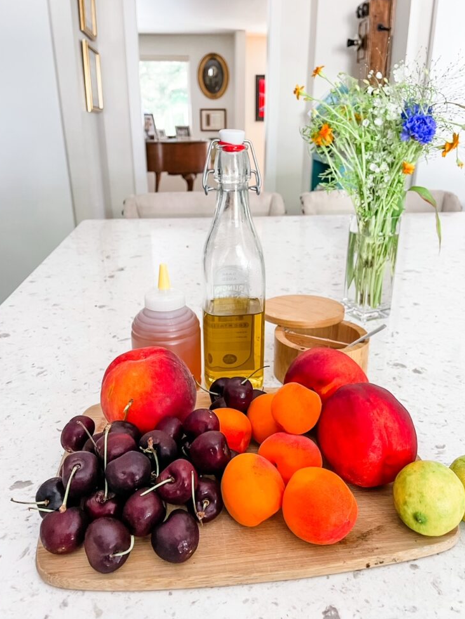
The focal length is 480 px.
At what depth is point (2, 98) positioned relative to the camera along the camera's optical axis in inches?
107

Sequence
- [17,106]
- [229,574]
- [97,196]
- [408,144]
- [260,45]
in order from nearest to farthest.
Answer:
[229,574]
[408,144]
[17,106]
[97,196]
[260,45]

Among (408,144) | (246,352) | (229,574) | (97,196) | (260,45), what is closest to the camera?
(229,574)

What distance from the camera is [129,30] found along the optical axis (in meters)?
3.35

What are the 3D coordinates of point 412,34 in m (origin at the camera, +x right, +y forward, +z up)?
(1.14, 3.03, 1.75)

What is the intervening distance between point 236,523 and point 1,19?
3077 millimetres

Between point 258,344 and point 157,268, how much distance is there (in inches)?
27.1

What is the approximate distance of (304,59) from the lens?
3559 millimetres

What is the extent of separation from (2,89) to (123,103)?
39.8 inches

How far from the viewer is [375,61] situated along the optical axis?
3121 millimetres

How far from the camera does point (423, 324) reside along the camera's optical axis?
930 millimetres

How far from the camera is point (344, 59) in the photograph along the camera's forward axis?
11.5 ft

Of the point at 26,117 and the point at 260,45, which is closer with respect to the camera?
the point at 26,117

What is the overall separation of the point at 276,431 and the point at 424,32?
3419mm

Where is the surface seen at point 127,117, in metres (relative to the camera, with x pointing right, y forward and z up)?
(-0.79, 3.58, 1.44)

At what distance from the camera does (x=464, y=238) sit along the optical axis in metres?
1.57

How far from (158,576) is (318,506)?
135mm

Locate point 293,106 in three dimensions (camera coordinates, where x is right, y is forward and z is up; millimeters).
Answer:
(463, 3644, 1552)

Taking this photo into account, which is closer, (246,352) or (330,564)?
(330,564)

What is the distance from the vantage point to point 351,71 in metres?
3.56

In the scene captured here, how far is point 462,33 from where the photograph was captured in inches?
120

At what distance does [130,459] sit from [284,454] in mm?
141

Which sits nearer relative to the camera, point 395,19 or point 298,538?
point 298,538
